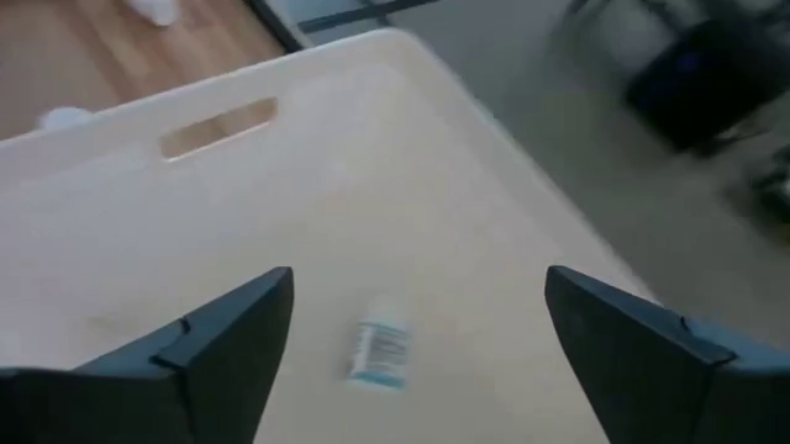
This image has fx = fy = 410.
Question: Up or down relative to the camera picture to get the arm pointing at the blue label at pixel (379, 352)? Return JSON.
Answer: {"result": "down"}

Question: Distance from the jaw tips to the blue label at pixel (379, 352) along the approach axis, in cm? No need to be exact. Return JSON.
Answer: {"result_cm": 20}

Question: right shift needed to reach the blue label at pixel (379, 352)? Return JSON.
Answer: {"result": false}

